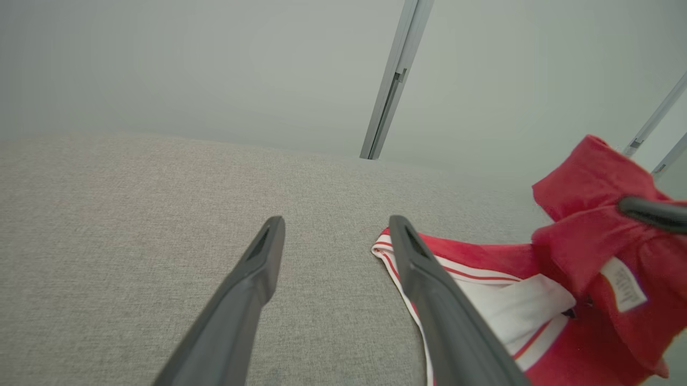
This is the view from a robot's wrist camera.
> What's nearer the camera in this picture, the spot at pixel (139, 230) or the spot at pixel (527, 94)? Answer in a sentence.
The spot at pixel (139, 230) is in front.
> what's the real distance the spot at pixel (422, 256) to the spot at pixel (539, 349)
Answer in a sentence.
It comes to 209 mm.
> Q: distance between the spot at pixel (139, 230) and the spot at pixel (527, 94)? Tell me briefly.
Looks like 998 mm.
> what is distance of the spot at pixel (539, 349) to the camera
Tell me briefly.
Somewhere near 207 mm.
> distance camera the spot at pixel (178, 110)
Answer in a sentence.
It's roughly 630 mm from the lens.
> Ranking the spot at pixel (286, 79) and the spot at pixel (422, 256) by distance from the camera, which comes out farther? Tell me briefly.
Looks like the spot at pixel (286, 79).
